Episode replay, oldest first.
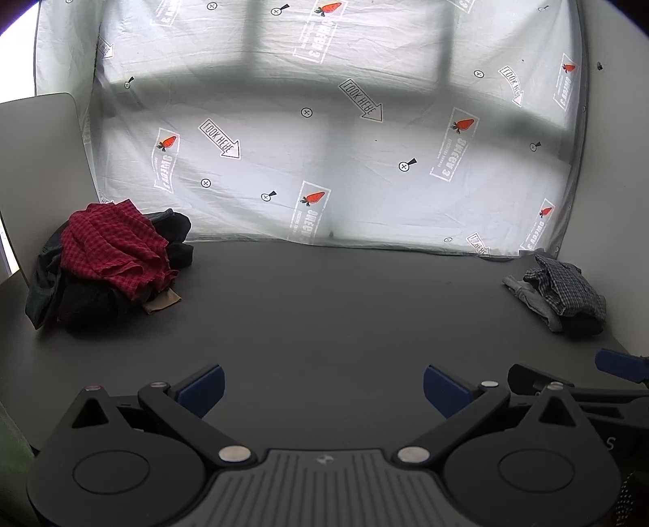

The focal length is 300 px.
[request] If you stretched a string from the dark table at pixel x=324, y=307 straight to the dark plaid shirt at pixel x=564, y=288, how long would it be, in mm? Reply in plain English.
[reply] I'd say 654 millimetres.
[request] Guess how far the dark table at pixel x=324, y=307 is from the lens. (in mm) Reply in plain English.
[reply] Looks like 667 millimetres.
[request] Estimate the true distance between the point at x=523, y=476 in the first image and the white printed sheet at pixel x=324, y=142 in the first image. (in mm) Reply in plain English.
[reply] Roughly 841 millimetres.
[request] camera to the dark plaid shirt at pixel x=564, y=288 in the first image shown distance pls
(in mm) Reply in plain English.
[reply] 633 millimetres or so.
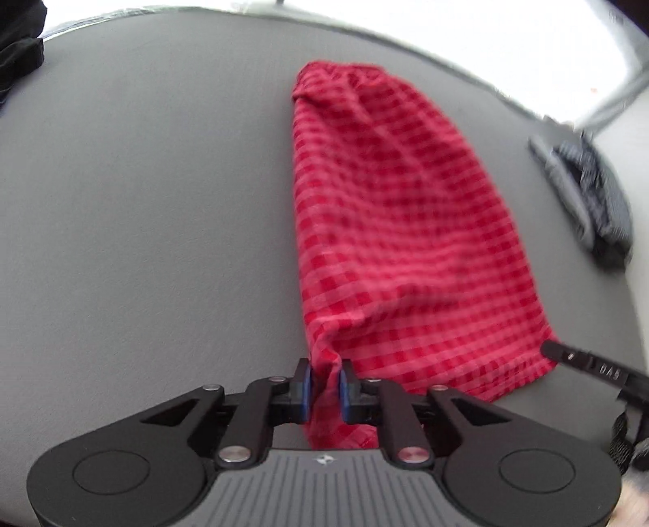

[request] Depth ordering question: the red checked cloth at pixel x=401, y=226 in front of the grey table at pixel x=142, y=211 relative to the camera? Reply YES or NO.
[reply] NO
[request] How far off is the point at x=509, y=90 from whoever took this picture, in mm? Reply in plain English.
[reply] It's 518 millimetres away.
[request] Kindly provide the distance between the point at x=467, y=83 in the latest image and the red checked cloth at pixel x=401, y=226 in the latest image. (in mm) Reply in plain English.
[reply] Roughly 540 millimetres in a straight line.
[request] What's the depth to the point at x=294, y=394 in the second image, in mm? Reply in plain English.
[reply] About 101 millimetres.
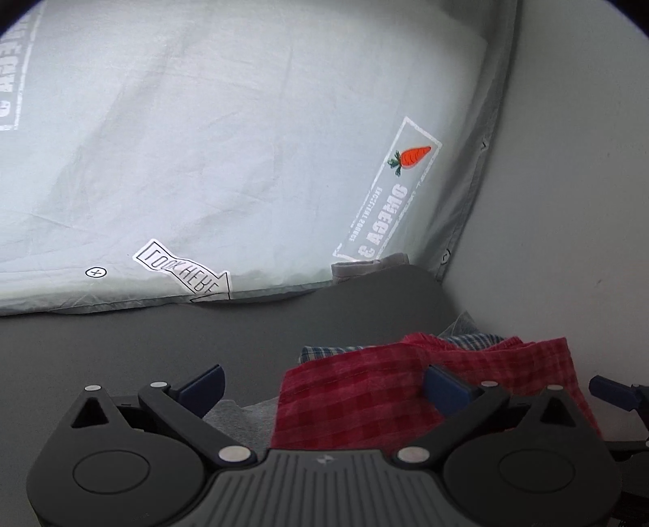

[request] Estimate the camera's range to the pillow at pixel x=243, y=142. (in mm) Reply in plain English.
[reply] I'd estimate 272 millimetres.
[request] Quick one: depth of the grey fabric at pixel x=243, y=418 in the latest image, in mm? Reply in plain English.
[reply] Roughly 244 millimetres from the viewpoint.
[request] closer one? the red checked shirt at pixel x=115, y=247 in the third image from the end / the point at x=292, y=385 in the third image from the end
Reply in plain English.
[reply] Closer: the point at x=292, y=385 in the third image from the end
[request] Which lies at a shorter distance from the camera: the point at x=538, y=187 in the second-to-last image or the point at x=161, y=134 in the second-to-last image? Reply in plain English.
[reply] The point at x=161, y=134 in the second-to-last image is closest.
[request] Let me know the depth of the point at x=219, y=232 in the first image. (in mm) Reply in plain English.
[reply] Roughly 919 millimetres from the viewpoint.
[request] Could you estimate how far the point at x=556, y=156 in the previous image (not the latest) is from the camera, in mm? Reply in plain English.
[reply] It's about 456 millimetres away.
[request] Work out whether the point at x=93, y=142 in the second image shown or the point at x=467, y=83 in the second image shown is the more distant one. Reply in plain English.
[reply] That's the point at x=467, y=83 in the second image shown.
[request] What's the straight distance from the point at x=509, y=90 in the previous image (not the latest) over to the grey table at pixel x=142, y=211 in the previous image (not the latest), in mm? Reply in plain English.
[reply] Approximately 814 millimetres.
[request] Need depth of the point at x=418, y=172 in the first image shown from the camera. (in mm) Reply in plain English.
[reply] It's about 787 millimetres away.
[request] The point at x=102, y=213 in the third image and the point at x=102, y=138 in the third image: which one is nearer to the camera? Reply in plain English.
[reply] The point at x=102, y=138 in the third image is nearer the lens.
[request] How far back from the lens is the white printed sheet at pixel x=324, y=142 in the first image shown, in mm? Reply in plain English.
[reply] I'd say 752 millimetres.
